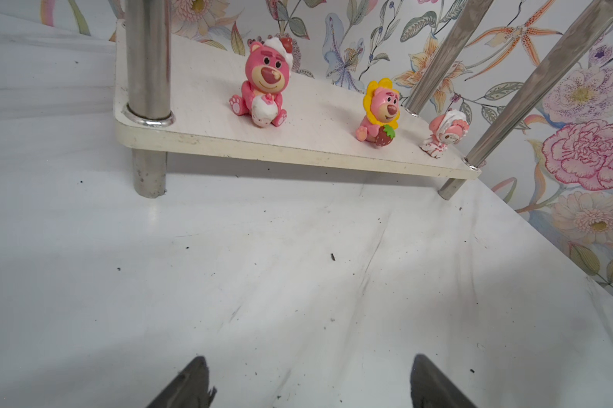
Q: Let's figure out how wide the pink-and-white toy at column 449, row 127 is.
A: 1.6 inches
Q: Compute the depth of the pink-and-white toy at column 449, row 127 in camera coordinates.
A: 13.7 inches
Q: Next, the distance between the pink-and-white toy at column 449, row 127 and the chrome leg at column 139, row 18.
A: 13.7 inches
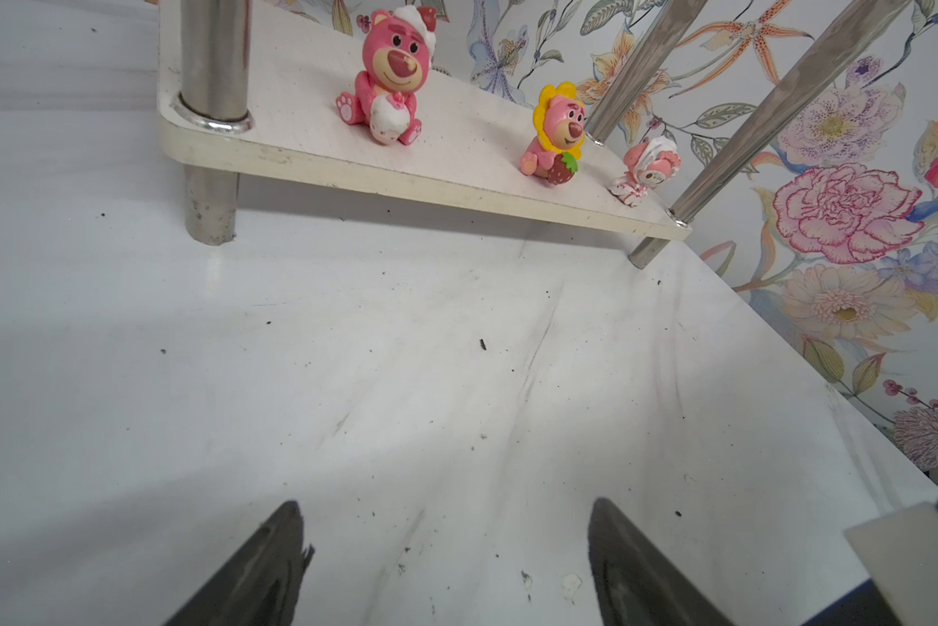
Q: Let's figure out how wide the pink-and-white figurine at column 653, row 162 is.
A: 1.7 inches
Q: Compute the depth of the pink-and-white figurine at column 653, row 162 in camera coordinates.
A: 13.5 inches
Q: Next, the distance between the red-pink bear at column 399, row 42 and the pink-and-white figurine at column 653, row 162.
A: 10.3 inches
